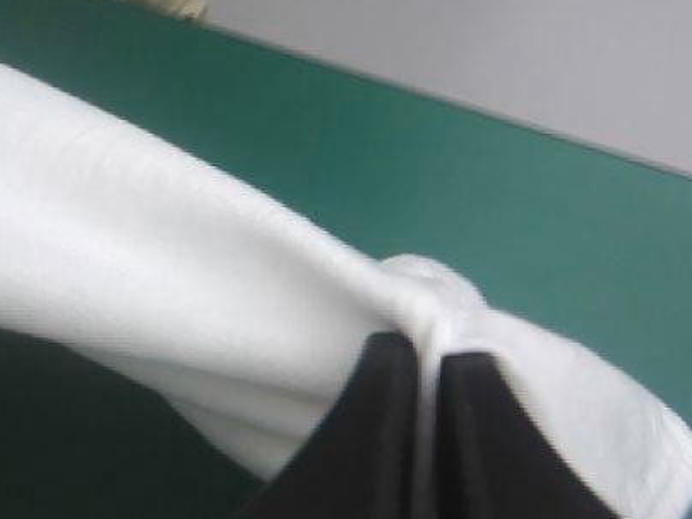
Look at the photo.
### The surface at (x=240, y=131) and the surface at (x=379, y=494): which is further from the camera?
surface at (x=240, y=131)

### For this image, determine the depth of the surface at (x=528, y=307). Measure in centimetres. Number only.
44.2

### Would you say the surface at (x=182, y=62) is behind the surface at (x=197, y=483), depth-wise, from the camera's view?
yes

### depth of the surface at (x=343, y=401)
Measure in centimetres. Number only.
10.0

### What's the camera's distance to the surface at (x=237, y=74)? Measure in centimetres. Number only.
53.7

